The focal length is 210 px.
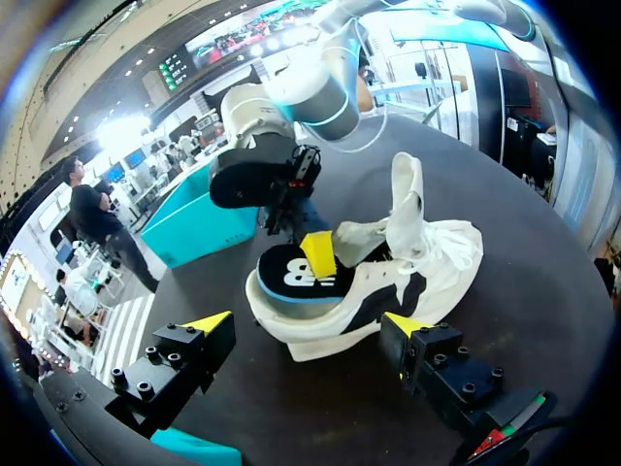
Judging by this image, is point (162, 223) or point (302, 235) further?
point (162, 223)

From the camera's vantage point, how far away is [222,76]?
4.295 meters

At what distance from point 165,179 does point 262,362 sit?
19.073ft

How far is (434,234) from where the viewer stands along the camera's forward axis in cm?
17.6

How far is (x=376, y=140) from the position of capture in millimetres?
612

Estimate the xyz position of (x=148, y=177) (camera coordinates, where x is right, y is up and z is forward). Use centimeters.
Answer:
(-456.2, 173.7, 436.7)

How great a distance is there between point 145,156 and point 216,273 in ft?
21.088

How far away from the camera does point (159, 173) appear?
4526 millimetres

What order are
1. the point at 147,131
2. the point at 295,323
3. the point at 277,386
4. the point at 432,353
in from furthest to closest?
the point at 147,131 > the point at 277,386 > the point at 295,323 > the point at 432,353

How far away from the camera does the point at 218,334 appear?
0.081 m

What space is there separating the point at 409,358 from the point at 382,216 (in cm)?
31.0

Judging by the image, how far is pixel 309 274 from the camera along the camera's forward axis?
0.177 metres

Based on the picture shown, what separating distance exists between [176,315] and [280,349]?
273 millimetres

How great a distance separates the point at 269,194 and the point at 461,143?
59.3cm

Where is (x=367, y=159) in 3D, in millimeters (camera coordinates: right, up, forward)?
(164, 219, 531)

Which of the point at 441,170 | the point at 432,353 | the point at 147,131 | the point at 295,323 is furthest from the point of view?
the point at 147,131

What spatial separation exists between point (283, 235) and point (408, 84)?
83.45 inches

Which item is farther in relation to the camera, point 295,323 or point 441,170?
point 441,170

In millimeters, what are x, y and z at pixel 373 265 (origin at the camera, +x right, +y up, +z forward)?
(52, -22, 158)

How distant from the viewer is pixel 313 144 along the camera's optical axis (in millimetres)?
789

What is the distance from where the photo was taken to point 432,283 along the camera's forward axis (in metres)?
0.177

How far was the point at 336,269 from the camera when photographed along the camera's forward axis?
0.601ft

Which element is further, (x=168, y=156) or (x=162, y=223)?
(x=168, y=156)
